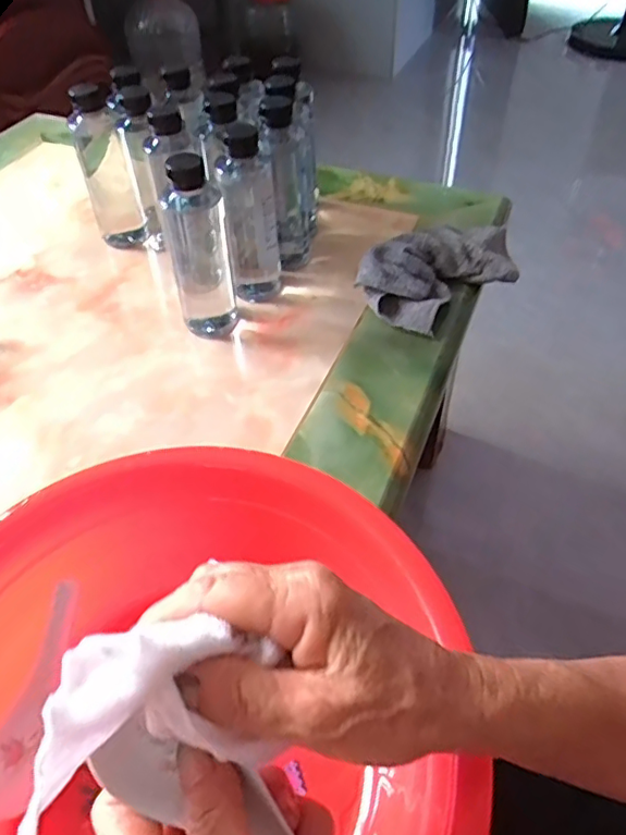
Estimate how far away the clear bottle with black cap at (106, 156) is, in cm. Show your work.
Edge pixels: (81, 83), (128, 248)
Actual span ≈ 18.9 cm
Span in the image = √((128 − 81)² + (248 − 83)²) = 172 px
Focal length ≈ 620 px
Distance = focal length × actual span ÷ span in the image = 620 × 18.9 ÷ 172 = 68.1 cm
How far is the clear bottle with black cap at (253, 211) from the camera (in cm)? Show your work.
Edge pixels: (236, 121), (262, 301)
Actual span ≈ 18.2 cm
Span in the image = √((262 − 236)² + (301 − 121)²) = 182 px
Distance = focal length × actual span ÷ span in the image = 620 × 18.2 ÷ 182 = 62.0 cm
